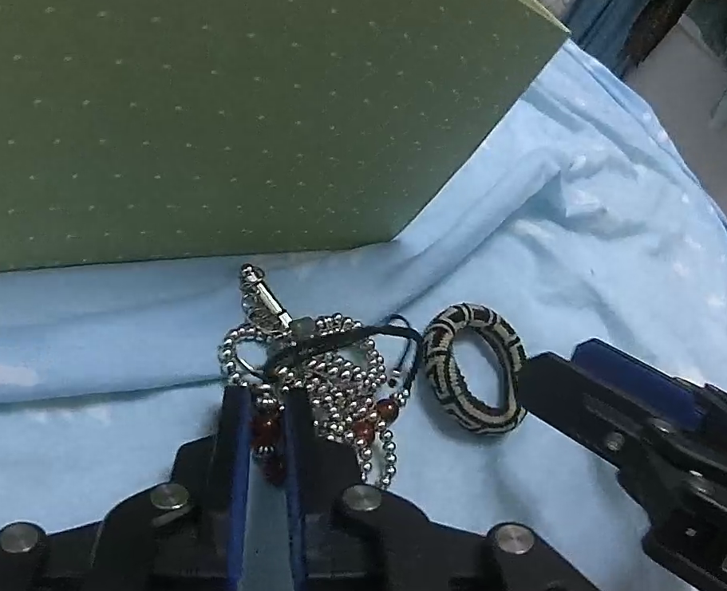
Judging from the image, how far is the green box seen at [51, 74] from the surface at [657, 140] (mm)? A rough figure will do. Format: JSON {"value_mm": 1003}
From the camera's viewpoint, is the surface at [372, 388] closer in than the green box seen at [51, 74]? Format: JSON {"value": false}
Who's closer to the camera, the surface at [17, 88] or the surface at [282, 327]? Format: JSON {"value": "surface at [17, 88]"}
